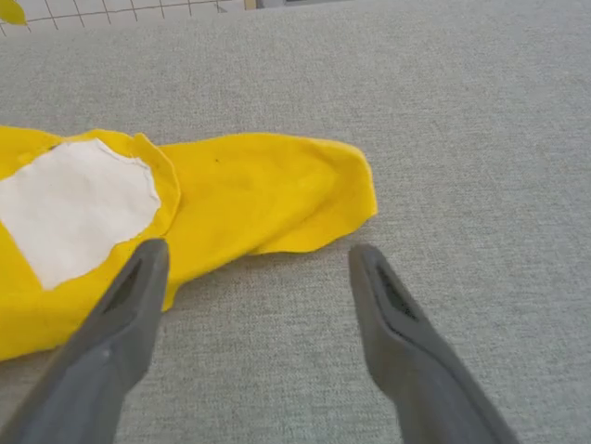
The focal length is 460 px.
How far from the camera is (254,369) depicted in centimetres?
15.3

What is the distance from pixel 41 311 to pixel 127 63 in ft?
0.592

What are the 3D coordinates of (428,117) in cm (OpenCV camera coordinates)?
(6.6, -5.2, 23.8)

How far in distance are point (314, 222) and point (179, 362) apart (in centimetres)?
7.2

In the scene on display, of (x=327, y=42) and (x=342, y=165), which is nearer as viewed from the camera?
(x=342, y=165)

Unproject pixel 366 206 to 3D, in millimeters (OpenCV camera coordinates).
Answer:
(27, -6, 181)

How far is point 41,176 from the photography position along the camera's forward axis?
0.171 m

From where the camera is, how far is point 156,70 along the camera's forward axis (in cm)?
26.5

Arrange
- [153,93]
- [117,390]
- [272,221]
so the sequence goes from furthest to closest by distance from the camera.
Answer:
[153,93] → [272,221] → [117,390]

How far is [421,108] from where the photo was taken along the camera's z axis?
0.794 feet

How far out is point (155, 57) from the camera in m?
0.274

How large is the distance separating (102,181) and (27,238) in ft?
0.112

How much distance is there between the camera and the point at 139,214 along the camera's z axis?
6.55 inches

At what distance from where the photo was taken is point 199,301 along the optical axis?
0.547 ft

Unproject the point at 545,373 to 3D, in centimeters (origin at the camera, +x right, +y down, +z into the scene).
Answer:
(8.2, 5.0, 16.2)

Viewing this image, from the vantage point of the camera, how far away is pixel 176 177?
0.175 metres

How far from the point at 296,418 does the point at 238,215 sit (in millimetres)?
72

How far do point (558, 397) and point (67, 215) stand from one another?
7.02 inches

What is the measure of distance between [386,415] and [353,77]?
17.9 centimetres

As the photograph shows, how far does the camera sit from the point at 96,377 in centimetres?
7.1

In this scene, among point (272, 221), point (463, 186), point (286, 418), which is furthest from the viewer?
point (463, 186)

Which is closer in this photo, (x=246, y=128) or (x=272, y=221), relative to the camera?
(x=272, y=221)

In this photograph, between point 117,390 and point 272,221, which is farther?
point 272,221
